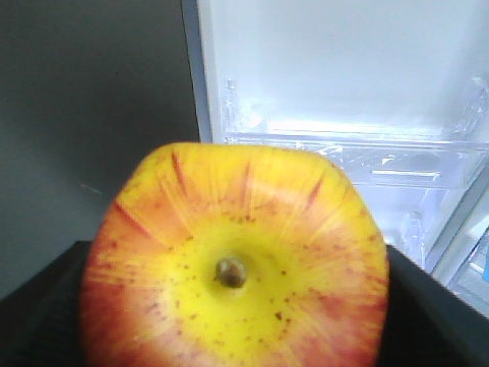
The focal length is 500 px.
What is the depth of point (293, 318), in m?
0.09
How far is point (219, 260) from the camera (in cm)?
9.7
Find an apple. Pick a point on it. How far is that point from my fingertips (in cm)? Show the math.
Where the fingertips would meet: pixel (239, 278), depth ≈ 12.0 cm
Apple: pixel (236, 281), depth ≈ 9.5 cm
Ahead = object depth - fingertip depth = 9.5 - 12.0 = -2.5 cm
Right of the fingertips ≈ -0.1 cm
Down from the fingertips ≈ -0.6 cm
Total distance = sqrt(ahead^2 + right^2 + down^2) = sqrt((-2.5)^2 + (-0.1)^2 + (-0.6)^2) = 2.6 cm
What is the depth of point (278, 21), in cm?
50.8
